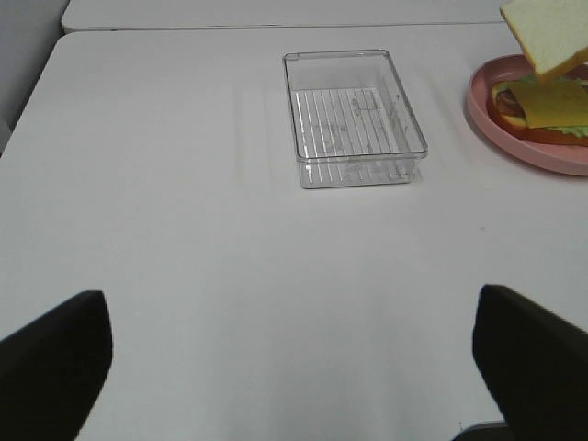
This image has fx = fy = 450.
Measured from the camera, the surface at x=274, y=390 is 13.5 inches away.
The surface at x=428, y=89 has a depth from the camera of 23.4 inches.
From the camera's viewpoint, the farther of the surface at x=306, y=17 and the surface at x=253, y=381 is the surface at x=306, y=17.
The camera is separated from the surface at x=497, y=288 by 4.5 inches.
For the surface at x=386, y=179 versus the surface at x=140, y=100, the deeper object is the surface at x=140, y=100.
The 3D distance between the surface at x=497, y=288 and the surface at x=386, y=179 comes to 14.7 inches.
